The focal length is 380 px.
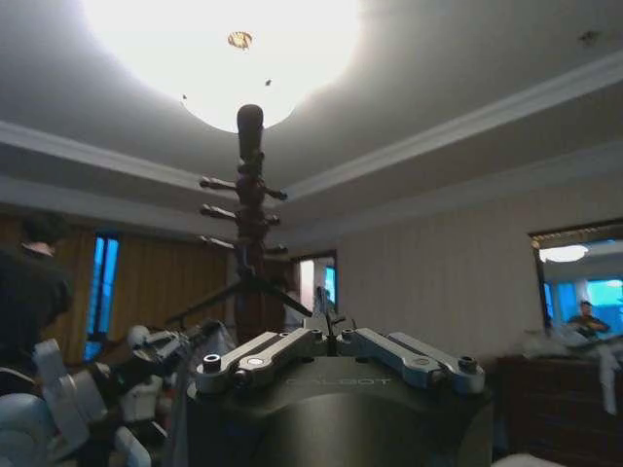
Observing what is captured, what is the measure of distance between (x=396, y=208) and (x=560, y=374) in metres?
2.37

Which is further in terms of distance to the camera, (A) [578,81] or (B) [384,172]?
(B) [384,172]

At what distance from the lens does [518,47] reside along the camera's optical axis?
2.10 m

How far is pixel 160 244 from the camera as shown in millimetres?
5167

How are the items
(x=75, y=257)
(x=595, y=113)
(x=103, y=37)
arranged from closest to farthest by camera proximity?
1. (x=103, y=37)
2. (x=595, y=113)
3. (x=75, y=257)

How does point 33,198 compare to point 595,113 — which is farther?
point 33,198

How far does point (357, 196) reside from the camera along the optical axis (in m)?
4.20

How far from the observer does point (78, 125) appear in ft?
9.45

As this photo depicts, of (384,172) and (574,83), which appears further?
(384,172)

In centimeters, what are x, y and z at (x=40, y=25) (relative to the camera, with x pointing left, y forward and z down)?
(135.3, 191.8, -107.8)

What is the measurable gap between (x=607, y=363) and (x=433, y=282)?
171.8cm

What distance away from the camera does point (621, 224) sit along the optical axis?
2.85 metres

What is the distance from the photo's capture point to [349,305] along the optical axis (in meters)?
4.80

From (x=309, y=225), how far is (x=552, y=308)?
3.24 m

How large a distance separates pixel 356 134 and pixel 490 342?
88.33 inches

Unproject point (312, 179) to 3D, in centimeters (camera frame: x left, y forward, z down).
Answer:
(-6.3, 400.8, -60.8)

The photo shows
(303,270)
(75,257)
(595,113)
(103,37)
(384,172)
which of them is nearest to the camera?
(103,37)

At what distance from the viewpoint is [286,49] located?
2076 mm

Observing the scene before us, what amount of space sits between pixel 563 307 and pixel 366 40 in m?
2.59

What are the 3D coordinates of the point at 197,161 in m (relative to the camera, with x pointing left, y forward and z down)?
(1.015, 3.521, -0.708)

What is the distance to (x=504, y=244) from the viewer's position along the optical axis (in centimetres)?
350.5

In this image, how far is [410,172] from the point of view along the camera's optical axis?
3565mm

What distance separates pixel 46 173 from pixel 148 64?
2035mm
